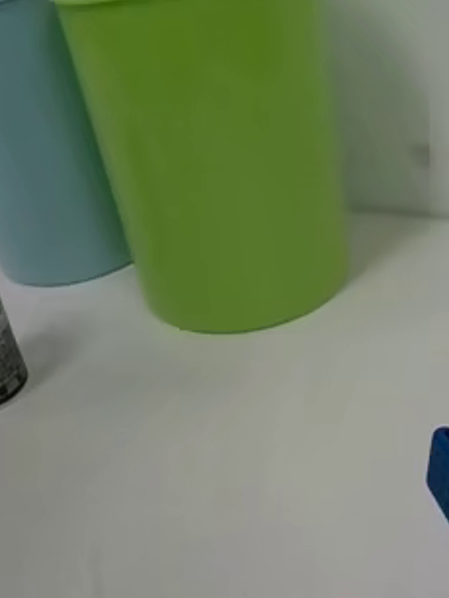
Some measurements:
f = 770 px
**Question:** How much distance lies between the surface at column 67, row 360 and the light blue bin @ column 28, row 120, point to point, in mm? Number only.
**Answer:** 169

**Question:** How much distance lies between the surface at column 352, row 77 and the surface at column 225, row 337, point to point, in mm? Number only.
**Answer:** 209

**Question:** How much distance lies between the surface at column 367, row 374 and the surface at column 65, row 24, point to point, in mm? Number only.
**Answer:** 263

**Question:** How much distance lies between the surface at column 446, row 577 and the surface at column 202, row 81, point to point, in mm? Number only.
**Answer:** 262

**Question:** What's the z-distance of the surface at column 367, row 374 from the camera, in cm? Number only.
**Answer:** 44.5

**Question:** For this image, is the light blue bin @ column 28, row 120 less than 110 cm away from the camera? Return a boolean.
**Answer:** True

